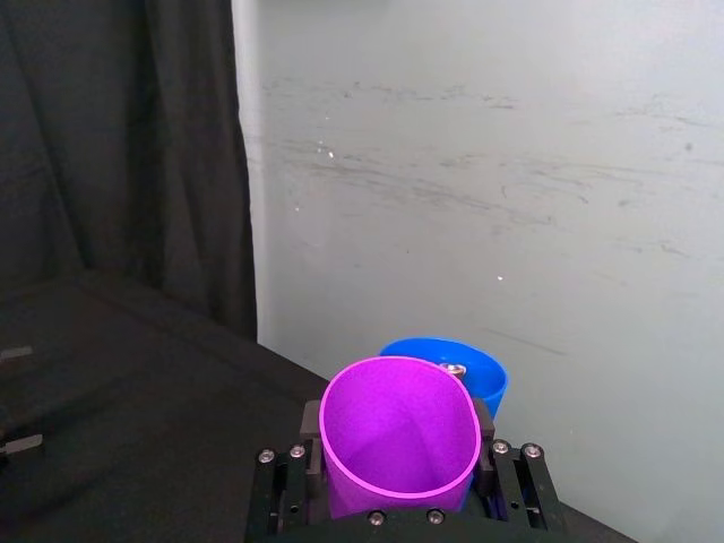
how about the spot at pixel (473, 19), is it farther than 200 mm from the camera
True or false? true
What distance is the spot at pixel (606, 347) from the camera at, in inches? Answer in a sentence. The camera is separated from the spot at pixel (606, 347) by 23.2 in.
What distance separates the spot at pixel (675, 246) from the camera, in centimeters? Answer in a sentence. The distance from the camera to the spot at pixel (675, 246) is 50.5 cm.
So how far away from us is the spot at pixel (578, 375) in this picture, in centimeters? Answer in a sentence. The camera sees the spot at pixel (578, 375) at a depth of 62.6 cm.
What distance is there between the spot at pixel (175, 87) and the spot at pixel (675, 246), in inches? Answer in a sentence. The segment joining the spot at pixel (175, 87) and the spot at pixel (675, 246) has a length of 30.2 in.
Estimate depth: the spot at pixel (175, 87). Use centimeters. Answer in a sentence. Measured from the camera, the spot at pixel (175, 87) is 74.6 cm away.
